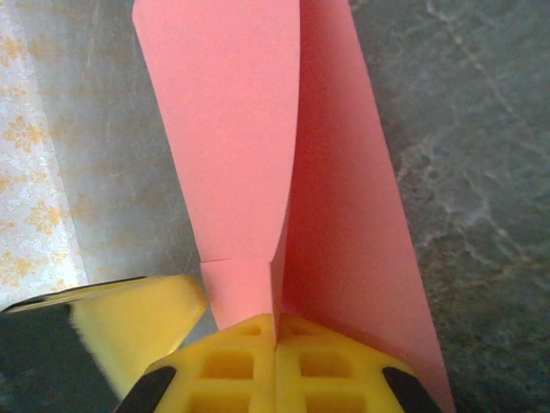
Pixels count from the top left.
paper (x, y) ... (232, 128)
